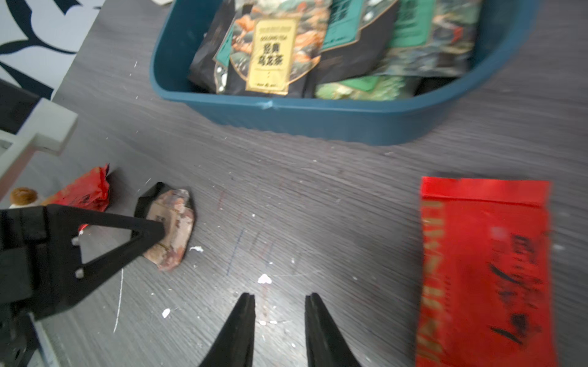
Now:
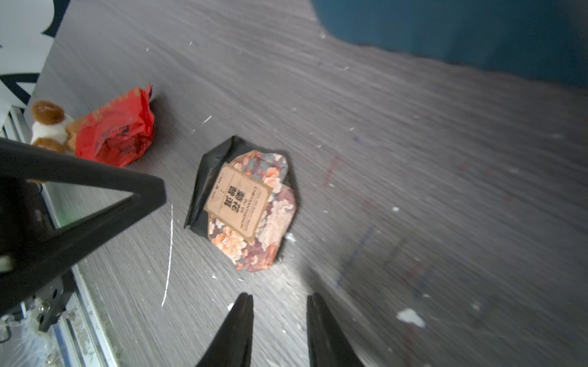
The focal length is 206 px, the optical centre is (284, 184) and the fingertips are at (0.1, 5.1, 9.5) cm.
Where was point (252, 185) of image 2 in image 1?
[168, 211]
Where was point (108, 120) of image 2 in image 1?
[74, 193]
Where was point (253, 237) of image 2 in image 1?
[169, 245]
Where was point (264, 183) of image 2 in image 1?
[174, 209]
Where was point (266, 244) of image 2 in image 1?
[177, 247]
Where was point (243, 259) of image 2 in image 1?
[163, 262]
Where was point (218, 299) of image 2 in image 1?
[155, 310]
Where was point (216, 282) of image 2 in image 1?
[154, 297]
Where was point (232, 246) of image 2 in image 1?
[157, 255]
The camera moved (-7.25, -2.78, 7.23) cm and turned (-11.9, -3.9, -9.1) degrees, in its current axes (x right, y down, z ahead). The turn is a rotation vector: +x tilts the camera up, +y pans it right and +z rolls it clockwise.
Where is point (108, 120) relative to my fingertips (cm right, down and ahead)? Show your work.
In image 1: (74, 193)
Lens distortion: small
With the camera's turn undone = (74, 193) rotated by (11.9, 3.9, 9.1) degrees = (100, 120)
Parallax in x = 100 - 108 = -8 px, too small to triangulate
Depth by eye ≈ 18.7 cm
Right of the camera ≈ -15.9 cm
Down from the camera ≈ -5.4 cm
Offset = (right, down, depth) - fingertips = (-15.9, -5.4, 18.7) - (0.1, 5.1, 9.5) = (-16.0, -10.5, 9.2) cm
Between the fingers? no
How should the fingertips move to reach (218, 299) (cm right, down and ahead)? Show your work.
In image 1: (155, 310)
Lens distortion: small
With the camera's turn undone = (155, 310) rotated by (11.9, 3.9, 9.1) degrees = (171, 236)
Parallax in y = 236 - 299 = -63 px
Pixels from centre = 236 - 184 = 52 px
Depth = (focal length · move down - pixels from centre · move ahead) / parallax = (206 · (-2.78) - 52 · 7.23) / (-63) = (-572.68 - 375.96) / (-63) = -948.64 / (-63) = 15.1 cm
Right of the camera ≈ -4.8 cm
Down from the camera ≈ 7.9 cm
Offset = (right, down, depth) - fingertips = (-4.8, 7.9, 15.1) - (0.1, 5.1, 9.5) = (-4.9, 2.8, 5.6) cm
Between the fingers? no
